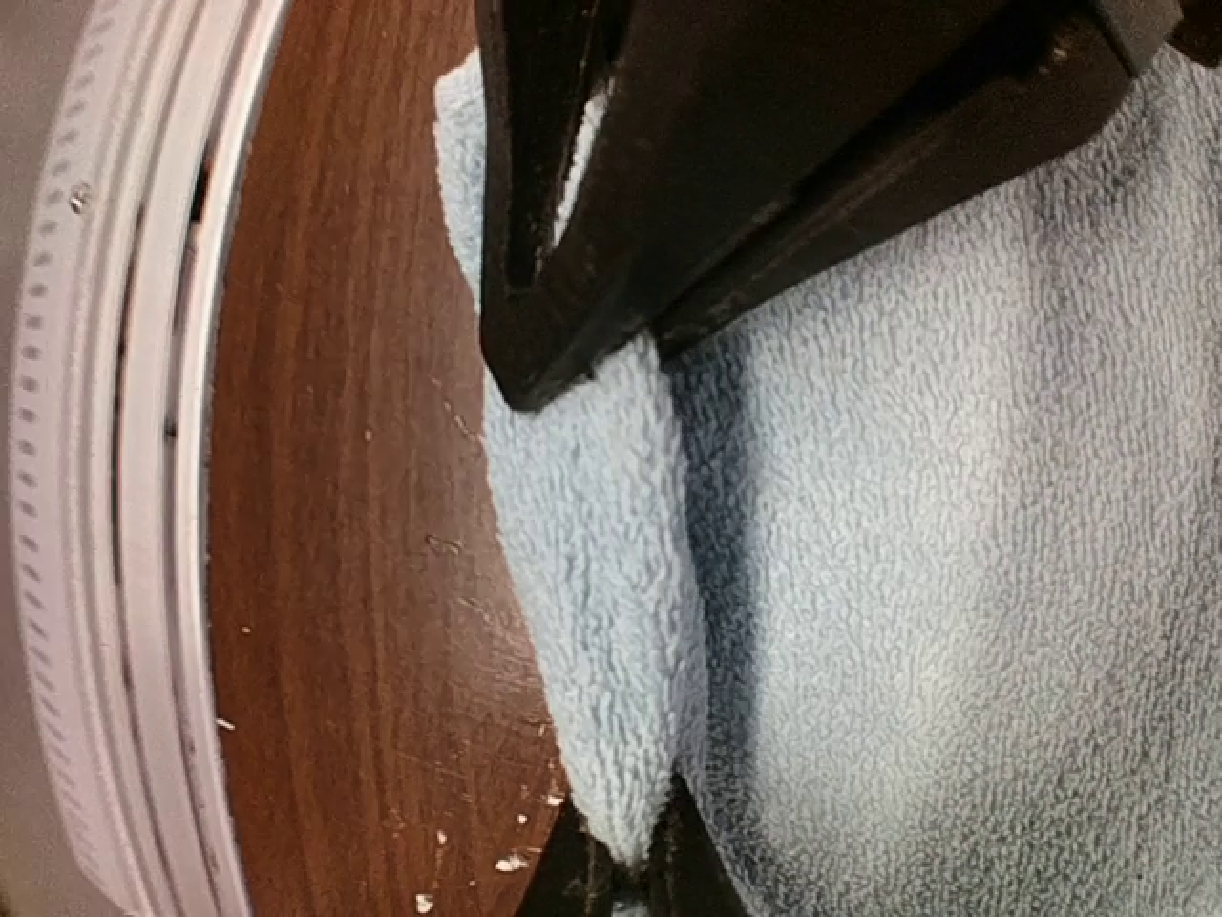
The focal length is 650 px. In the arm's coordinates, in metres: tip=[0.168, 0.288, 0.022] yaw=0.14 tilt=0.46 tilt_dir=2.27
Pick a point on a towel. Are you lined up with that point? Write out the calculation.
Towel: at (863, 564)
Going straight down, the gripper lands at: (630, 801)
Gap right in the image ≈ 0.034 m
Gap up in the image ≈ 0.039 m
Image right, in the arm's axes = (cos(yaw), sin(yaw)) = (cos(0.14), sin(0.14)) = (0.990, 0.140)
Image up, in the arm's axes = (-sin(yaw), cos(yaw)) = (-0.140, 0.990)
Move = gap right × image right + gap up × image up = 0.034 × (0.990, 0.140) + 0.039 × (-0.140, 0.990) = (0.028, 0.043) m
New position = tip + move = (0.168, 0.288) + (0.028, 0.043) = (0.196, 0.331) m
Length of the move = √(0.028² + 0.043²) = 0.051 m
Lined up (within 0.02 m)? 0.051 ≥ 0.02, so no
